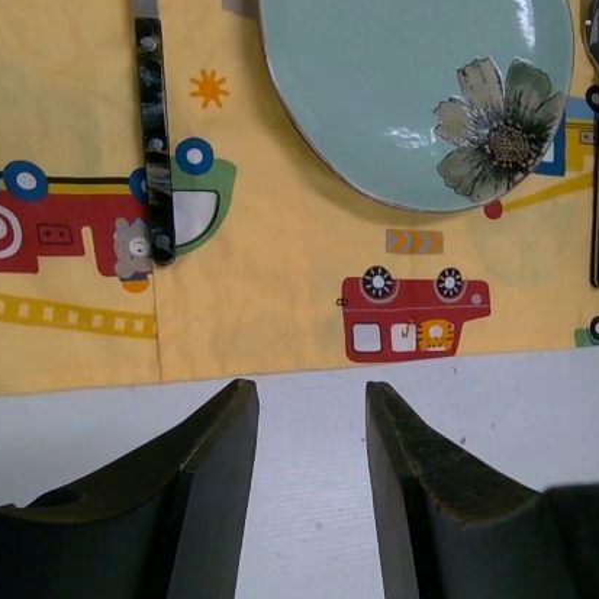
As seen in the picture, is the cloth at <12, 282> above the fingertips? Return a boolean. True
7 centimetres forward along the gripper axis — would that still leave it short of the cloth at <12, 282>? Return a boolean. True
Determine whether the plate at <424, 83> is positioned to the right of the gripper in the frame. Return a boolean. True
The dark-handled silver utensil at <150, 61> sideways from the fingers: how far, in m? 0.079 left
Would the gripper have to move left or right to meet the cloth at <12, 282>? left
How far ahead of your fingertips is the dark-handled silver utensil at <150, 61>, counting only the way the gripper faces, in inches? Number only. 7.3
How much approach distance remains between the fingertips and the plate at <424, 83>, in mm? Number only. 231
